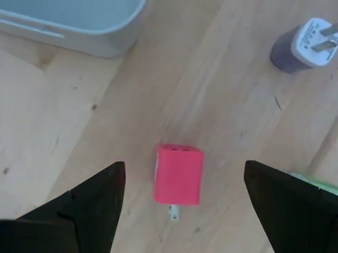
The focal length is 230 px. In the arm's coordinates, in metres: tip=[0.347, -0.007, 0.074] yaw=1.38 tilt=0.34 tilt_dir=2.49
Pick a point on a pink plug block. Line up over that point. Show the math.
Pink plug block: at (179, 174)
Spot straight below the gripper: (166, 153)
Gap right in the picture ≈ 0.008 m
Gap up in the picture ≈ -0.016 m
Picture right, in the arm's axes = (cos(yaw), sin(yaw)) = (cos(1.38), sin(1.38)) = (0.190, 0.982)
Picture up, in the arm's axes = (-sin(yaw), cos(yaw)) = (-0.982, 0.190)
Move = gap right * picture right + gap up * picture up = 0.008 * (0.190, 0.982) + (-0.016) * (-0.982, 0.190) = (0.017, 0.005) m
Goal = tip + move = (0.347, -0.007) + (0.017, 0.005) = (0.364, -0.002) m
Distance to move = sqrt(0.017^2 + 0.005^2) = 0.018 m
Lined up before moving (within 0.02 m)? 0.018 < 0.02, so yes
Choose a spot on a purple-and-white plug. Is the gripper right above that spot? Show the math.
Purple-and-white plug: at (306, 45)
Spot straight below the gripper: (166, 153)
Gap right in the picture ≈ 0.099 m
Gap up in the picture ≈ 0.075 m
Picture right, in the arm's axes = (cos(yaw), sin(yaw)) = (cos(1.38), sin(1.38)) = (0.190, 0.982)
Picture up, in the arm's axes = (-sin(yaw), cos(yaw)) = (-0.982, 0.190)
Move = gap right * picture right + gap up * picture up = 0.099 * (0.190, 0.982) + 0.075 * (-0.982, 0.190) = (-0.055, 0.111) m
Goal = tip + move = (0.347, -0.007) + (-0.055, 0.111) = (0.292, 0.104) m
Distance to move = sqrt((-0.055)^2 + 0.111^2) = 0.124 m
Lined up (within 0.02 m)? 0.124 >= 0.02, so no
